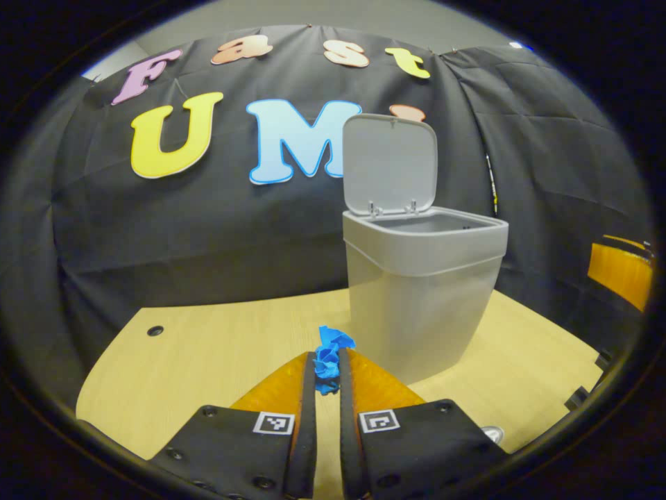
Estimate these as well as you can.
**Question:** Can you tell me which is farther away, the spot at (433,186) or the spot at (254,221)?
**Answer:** My answer is the spot at (254,221).

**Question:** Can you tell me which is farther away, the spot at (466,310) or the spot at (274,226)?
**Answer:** My answer is the spot at (274,226).

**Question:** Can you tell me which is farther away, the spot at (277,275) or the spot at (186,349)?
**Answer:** My answer is the spot at (277,275).

